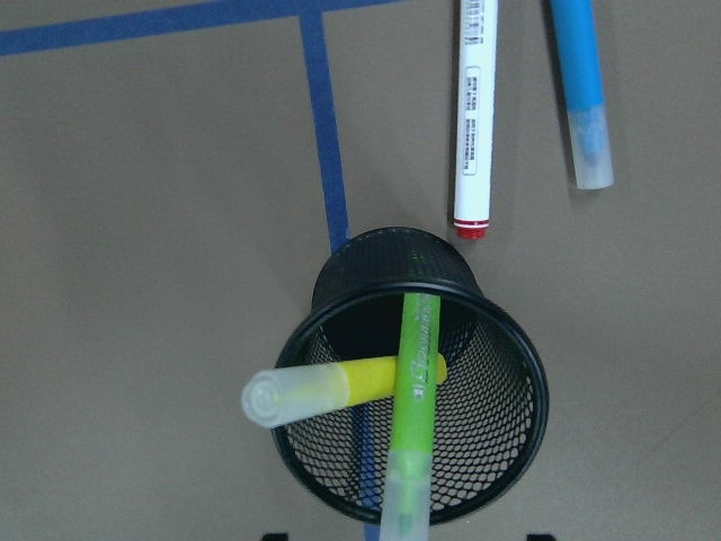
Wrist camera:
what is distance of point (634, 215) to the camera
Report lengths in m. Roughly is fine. Its depth is about 0.24 m.
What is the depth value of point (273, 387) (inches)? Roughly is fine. The depth is 6 in.
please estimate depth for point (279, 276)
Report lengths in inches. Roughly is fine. It's about 10 in away.
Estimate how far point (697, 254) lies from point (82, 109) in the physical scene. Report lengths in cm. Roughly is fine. Roughly 30 cm in a straight line.
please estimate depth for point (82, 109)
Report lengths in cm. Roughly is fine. Looks like 24 cm.
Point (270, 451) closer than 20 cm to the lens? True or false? False.
